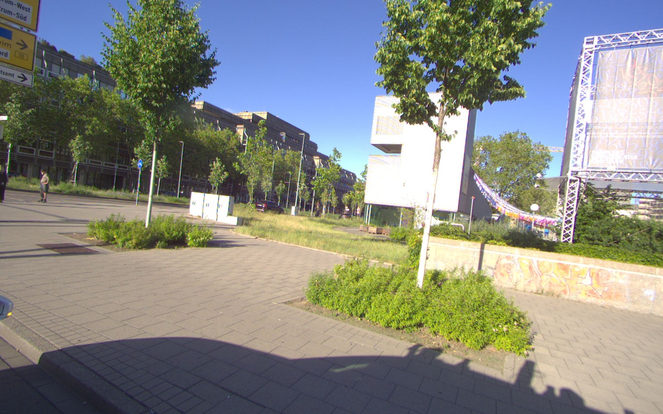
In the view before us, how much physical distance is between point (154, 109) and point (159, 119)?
9.9 inches

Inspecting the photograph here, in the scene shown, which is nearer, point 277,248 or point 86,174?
point 277,248

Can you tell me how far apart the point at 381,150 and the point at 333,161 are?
18.3 feet

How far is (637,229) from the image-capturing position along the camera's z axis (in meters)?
12.6

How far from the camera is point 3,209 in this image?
12591 millimetres

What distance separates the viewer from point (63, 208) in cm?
1615

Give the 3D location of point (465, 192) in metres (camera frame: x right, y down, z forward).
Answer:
(13.20, -2.25, 33.82)

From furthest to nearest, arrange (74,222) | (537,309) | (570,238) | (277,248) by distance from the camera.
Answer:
(570,238)
(74,222)
(277,248)
(537,309)

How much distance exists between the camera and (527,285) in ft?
25.7

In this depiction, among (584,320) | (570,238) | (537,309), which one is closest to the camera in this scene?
(584,320)

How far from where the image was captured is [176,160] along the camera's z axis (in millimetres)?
63306

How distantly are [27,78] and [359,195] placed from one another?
128 feet

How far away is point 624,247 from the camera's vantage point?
12348mm

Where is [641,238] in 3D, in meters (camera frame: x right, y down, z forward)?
(11.14, 0.79, 12.33)

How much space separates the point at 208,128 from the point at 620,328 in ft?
243

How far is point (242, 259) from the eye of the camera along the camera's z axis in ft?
25.2

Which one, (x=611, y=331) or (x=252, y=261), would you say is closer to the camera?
(x=611, y=331)

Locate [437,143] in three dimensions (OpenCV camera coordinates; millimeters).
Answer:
(1615, -1083, 5261)

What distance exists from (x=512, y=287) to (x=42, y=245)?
10227 millimetres

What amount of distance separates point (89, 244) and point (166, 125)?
3271 mm

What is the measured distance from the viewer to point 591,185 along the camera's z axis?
1499 centimetres

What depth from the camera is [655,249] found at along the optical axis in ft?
39.7
